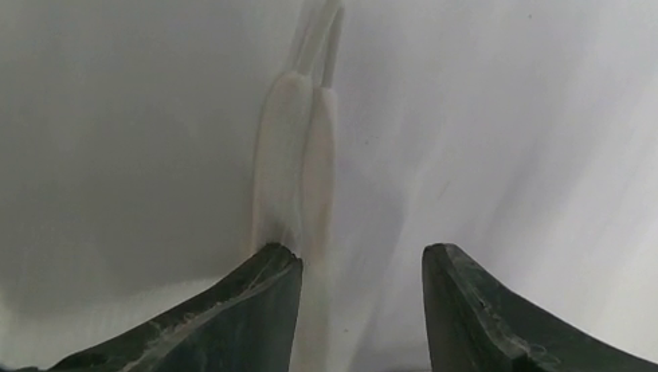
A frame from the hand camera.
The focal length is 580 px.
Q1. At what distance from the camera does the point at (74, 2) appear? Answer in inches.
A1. ~3.7 in

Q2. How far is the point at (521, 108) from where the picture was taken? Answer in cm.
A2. ~17.5 cm

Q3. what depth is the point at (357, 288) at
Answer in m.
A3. ~0.174 m

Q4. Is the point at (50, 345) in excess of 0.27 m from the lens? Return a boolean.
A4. false

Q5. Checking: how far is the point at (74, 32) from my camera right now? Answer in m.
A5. ~0.096 m

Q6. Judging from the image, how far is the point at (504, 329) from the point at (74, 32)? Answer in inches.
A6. ~3.2 in

